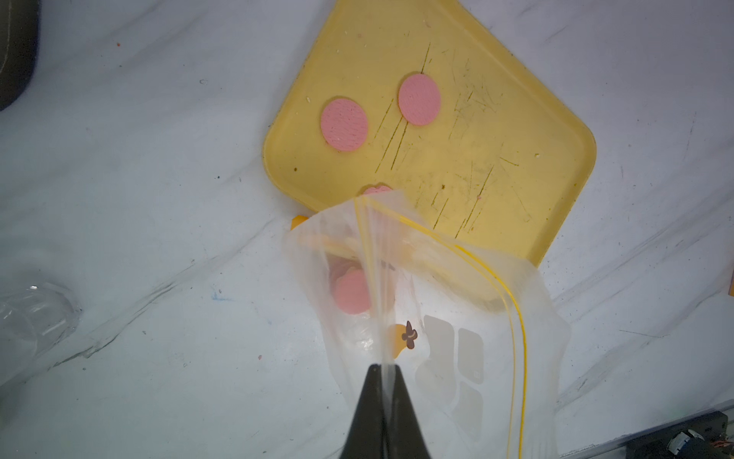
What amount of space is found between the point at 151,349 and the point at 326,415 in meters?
0.177

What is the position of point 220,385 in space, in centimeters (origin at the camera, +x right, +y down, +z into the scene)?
(-14.8, 14.0, 24.6)

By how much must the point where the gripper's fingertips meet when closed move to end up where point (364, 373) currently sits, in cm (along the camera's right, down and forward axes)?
(-1.1, 9.2, 17.7)

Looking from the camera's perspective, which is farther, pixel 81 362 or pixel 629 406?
pixel 629 406

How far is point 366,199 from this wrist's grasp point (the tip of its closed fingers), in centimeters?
16.4

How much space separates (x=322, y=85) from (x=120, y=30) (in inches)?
5.80

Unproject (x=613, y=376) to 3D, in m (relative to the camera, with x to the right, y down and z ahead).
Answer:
(0.345, 0.199, 0.370)

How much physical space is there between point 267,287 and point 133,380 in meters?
0.137

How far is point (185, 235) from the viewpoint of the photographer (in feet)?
0.719

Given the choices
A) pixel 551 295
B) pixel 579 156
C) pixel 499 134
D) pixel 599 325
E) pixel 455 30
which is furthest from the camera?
pixel 599 325

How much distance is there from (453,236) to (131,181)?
0.290 metres

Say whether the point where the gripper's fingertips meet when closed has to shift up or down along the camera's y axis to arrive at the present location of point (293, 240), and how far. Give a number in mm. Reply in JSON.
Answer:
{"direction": "up", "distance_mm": 41}

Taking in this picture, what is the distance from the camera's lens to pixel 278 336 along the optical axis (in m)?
0.251

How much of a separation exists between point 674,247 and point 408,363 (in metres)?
0.402

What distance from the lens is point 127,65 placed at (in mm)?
192

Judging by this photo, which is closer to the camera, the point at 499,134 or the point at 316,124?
the point at 316,124

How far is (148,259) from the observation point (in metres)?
0.216

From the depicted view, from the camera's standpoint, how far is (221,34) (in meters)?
0.202

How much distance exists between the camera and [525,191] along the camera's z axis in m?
0.285

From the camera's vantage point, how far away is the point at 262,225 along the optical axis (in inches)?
9.12

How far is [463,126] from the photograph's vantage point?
257 mm

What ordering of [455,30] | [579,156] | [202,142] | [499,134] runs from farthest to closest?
[579,156] → [499,134] → [455,30] → [202,142]

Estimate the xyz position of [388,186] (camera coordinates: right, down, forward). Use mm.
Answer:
(14, -39, 249)

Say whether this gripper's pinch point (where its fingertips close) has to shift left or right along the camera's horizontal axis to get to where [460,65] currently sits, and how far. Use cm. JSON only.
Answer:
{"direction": "right", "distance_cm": 8.2}

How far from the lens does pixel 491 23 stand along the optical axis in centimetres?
24.9

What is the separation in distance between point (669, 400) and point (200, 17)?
2.500 ft

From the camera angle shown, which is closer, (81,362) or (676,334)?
(81,362)
